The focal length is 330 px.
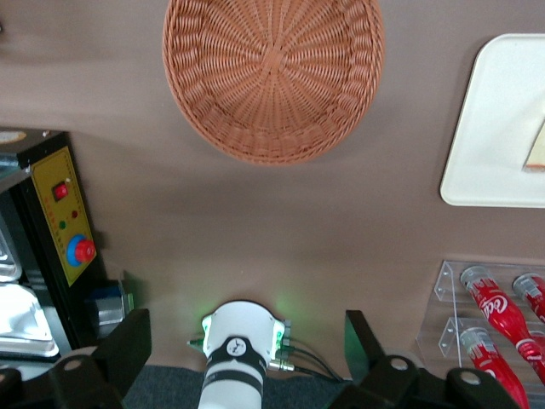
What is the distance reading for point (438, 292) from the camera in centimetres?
68.1

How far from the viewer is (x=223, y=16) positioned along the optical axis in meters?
0.45

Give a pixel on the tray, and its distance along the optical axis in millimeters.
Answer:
(497, 128), 515 millimeters

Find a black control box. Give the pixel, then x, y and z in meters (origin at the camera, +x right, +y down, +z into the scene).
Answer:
(64, 231), at (-0.356, 0.038, 0.554)

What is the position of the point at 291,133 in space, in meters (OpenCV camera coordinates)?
(0.026, -0.119, 0.520)

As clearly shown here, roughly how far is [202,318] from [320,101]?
54.6cm

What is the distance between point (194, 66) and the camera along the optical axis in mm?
478

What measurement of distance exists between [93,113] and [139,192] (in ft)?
0.49

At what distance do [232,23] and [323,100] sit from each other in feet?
0.55

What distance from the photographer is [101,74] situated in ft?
1.67

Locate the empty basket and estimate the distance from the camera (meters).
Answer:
(273,73), 0.485 meters

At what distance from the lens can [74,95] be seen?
0.53 metres

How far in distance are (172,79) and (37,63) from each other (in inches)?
9.16

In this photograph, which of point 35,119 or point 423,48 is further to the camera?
point 35,119

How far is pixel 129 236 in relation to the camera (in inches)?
25.89

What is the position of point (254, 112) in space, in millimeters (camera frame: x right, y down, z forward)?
(-32, -151, 514)

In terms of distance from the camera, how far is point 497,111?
50.3cm

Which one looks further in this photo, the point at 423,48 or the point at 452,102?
the point at 452,102

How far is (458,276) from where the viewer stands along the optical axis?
656mm

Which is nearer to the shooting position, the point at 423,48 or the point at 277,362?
the point at 423,48
